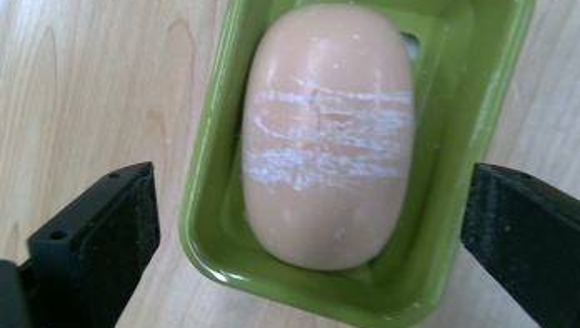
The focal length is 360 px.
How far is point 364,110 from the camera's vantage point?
0.11 meters

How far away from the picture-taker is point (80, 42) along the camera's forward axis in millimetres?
160

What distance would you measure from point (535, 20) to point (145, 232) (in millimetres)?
154

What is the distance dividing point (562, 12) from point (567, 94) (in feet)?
0.10

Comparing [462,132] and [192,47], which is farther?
[192,47]

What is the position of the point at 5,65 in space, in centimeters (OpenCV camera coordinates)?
(-13.5, -4.7, 16.5)

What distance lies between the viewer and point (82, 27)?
6.28 inches

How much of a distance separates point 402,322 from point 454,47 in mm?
93

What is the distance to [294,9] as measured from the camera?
0.13m

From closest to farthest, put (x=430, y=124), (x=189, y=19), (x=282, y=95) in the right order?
(x=282, y=95), (x=430, y=124), (x=189, y=19)

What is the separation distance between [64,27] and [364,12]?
5.31 inches

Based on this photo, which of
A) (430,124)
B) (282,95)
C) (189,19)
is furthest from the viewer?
(189,19)

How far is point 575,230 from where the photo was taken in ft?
0.21

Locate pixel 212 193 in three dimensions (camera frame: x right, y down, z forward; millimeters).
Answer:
(-27, 11, 125)

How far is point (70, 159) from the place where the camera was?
163mm

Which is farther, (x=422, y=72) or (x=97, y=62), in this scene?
(x=97, y=62)

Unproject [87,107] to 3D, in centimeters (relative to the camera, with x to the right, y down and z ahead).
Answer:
(-9.3, -2.6, 16.1)

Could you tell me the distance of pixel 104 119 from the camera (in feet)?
0.53

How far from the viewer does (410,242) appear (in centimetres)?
12.9

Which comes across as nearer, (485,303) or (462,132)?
(462,132)

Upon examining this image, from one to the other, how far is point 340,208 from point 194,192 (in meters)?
0.05

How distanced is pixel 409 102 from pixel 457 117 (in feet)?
0.07

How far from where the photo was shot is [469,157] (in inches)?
4.41
